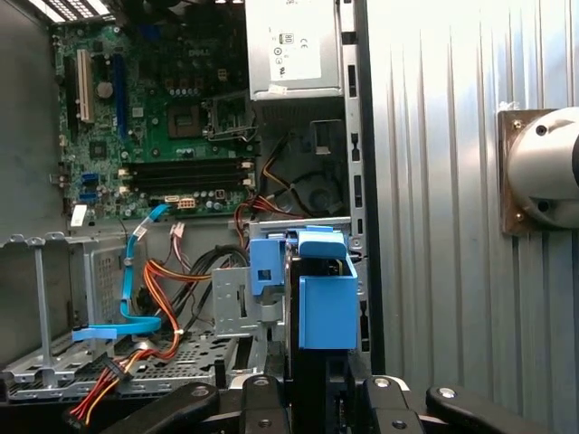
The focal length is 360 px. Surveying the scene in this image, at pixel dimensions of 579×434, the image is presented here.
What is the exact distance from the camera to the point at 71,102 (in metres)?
0.438

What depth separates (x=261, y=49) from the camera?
0.305 m

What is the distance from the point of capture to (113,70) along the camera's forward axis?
17.22 inches

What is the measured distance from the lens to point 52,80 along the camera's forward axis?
1.443 feet

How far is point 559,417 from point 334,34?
55.9 cm

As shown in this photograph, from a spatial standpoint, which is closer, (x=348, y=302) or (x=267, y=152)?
(x=348, y=302)

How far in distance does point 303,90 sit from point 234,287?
17.8 cm

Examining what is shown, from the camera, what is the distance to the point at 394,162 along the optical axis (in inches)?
18.55

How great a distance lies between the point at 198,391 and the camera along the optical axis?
0.338 feet

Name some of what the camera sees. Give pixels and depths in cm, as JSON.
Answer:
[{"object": "disk", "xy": [326, 307], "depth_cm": 12.3}]

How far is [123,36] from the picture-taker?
0.441 metres

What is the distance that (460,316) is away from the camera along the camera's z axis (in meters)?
0.474

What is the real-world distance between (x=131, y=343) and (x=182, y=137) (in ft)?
0.817

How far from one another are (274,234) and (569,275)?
0.429m

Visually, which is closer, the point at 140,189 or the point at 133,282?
the point at 133,282

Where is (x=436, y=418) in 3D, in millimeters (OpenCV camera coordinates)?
(44, 59, 106)

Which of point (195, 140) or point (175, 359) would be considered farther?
point (195, 140)

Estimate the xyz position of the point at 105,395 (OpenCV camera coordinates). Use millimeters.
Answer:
(-154, 146, 297)
